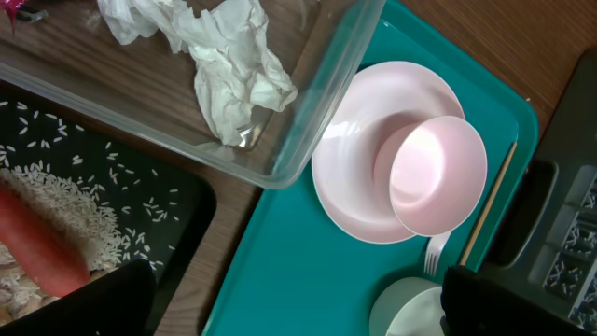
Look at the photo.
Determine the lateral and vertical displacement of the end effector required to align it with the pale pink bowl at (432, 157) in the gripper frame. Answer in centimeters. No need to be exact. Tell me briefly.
Move 15 cm right and 7 cm down.
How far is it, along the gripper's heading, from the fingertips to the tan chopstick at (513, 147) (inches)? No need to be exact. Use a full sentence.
Ignoring sideways offset, the tan chopstick at (513, 147) is ahead of the fingertips along the approach axis by 11 in.
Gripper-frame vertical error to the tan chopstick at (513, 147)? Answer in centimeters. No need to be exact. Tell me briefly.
It's 7 cm down.
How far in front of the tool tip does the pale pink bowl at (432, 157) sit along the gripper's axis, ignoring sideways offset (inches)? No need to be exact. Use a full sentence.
Moving straight along its axis, the tool tip reaches the level of the pale pink bowl at (432, 157) after 10 in.
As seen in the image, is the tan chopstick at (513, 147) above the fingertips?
Yes.
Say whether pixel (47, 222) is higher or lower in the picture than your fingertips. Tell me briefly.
In the picture, pixel (47, 222) appears higher than the fingertips.
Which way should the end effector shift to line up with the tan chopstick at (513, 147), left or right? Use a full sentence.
In the photo, the tan chopstick at (513, 147) is found to the right of the gripper.
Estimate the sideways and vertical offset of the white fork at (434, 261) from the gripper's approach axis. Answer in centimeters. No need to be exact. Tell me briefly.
Shift 16 cm right and 19 cm down.
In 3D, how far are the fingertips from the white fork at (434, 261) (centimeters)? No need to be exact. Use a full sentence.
The white fork at (434, 261) is located 33 cm from the end effector's fingertips.
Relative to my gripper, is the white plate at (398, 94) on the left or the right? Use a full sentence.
With respect to the fingers, the white plate at (398, 94) is located on the right.
